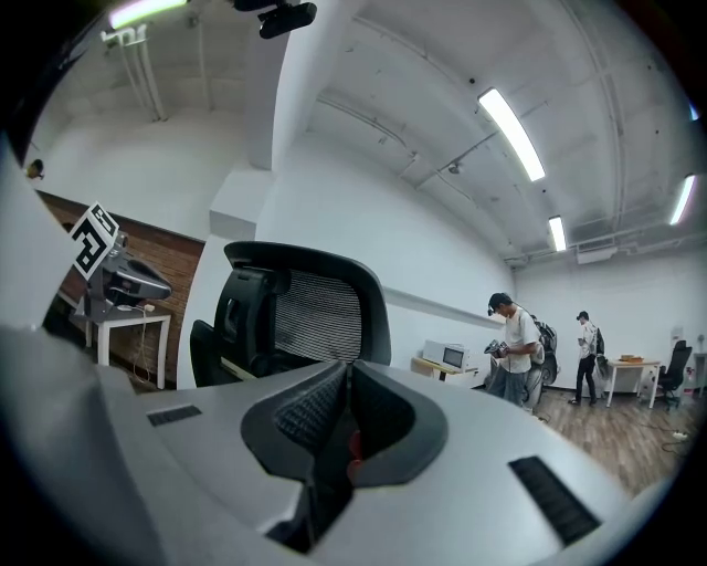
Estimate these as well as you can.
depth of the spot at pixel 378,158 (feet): 6.6
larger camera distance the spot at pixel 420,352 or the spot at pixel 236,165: spot at pixel 420,352
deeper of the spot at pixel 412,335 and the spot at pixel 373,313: spot at pixel 412,335
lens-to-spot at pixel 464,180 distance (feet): 7.1
